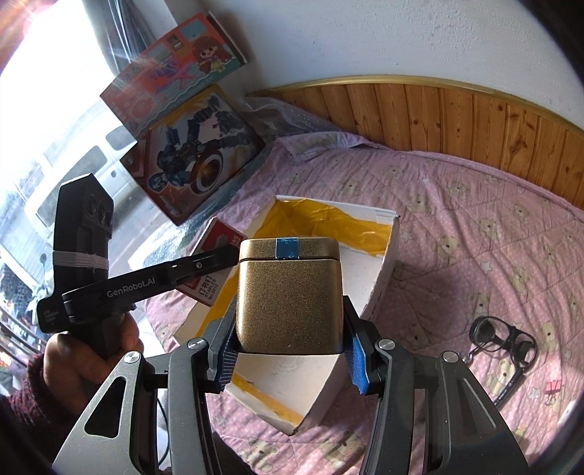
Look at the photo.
closer to camera: pixel column 363, row 247 or pixel column 351, row 429? Reply in plain English. It's pixel column 351, row 429.
Report the depth value at pixel column 243, row 432. Reply in plain English. Close to 25.6cm.
What distance separates pixel column 395, row 297 from the camera? Reply in plain English. The camera is 33.1cm from pixel column 395, row 297.
Depth-wise, pixel column 296, row 219 or pixel column 304, row 295: which comes first? Reply in plain English. Pixel column 304, row 295, it seems.
Distance of pixel column 391, row 74 from camera < 20cm? (yes/no) No.
